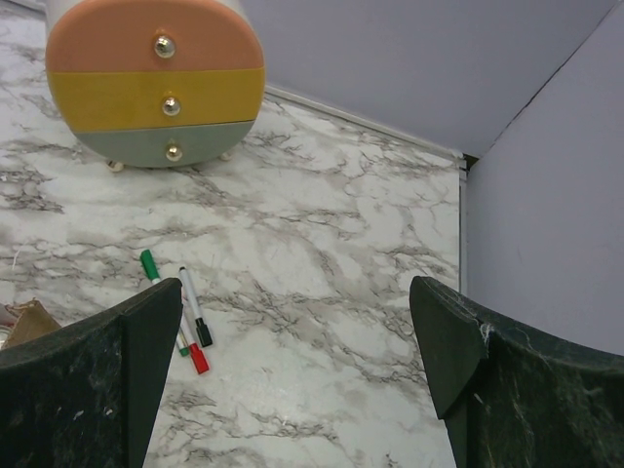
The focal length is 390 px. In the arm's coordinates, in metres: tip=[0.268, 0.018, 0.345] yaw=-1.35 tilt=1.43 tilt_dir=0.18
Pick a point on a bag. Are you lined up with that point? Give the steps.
Bag: pixel (24, 320)
Spot straight below the gripper: (238, 403)
Error right in the image ≈ -0.172 m
Error up in the image ≈ 0.036 m
Image right, in the arm's axes = (cos(yaw), sin(yaw)) = (cos(-1.35), sin(-1.35)) = (0.219, -0.976)
Image up, in the arm's axes = (-sin(yaw), cos(yaw)) = (0.976, 0.219)
Move = error right × image right + error up × image up = -0.172 × (0.219, -0.976) + 0.036 × (0.976, 0.219) = (-0.003, 0.176) m
New position = tip + move = (0.268, 0.018) + (-0.003, 0.176) = (0.265, 0.194) m
Length of the move = √((-0.003)² + 0.176²) = 0.176 m
Lined up (within 0.02 m)? 0.176 ≥ 0.02, so no
